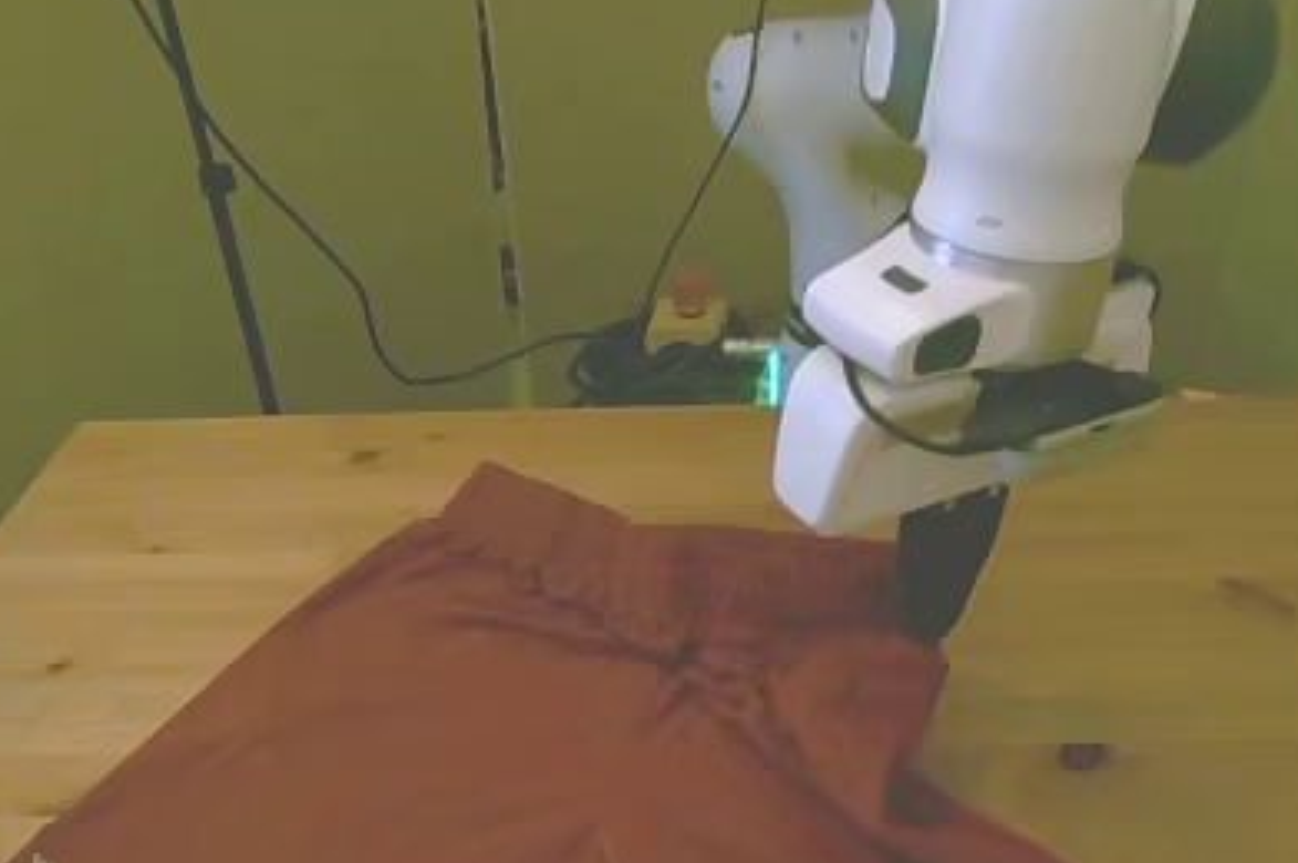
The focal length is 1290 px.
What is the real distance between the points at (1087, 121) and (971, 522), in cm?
20.9
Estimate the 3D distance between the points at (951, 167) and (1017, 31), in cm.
6.0
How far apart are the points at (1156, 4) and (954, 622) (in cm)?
30.9
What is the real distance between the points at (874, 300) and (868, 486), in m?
0.080
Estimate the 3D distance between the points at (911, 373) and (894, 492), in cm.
7.3
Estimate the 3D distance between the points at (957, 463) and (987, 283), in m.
0.093
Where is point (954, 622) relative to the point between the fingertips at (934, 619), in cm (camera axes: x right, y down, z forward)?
0.8, 0.1, -0.9
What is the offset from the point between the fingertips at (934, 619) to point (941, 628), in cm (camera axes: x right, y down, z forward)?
0.1, 0.4, -1.2
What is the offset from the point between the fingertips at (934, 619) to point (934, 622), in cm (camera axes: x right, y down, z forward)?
-0.4, 0.0, -1.8
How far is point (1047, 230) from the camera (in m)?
0.502
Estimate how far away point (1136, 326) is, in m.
0.595
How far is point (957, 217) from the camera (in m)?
0.514
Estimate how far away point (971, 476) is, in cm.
58.7
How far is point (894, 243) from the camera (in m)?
0.552
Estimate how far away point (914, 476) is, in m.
0.566
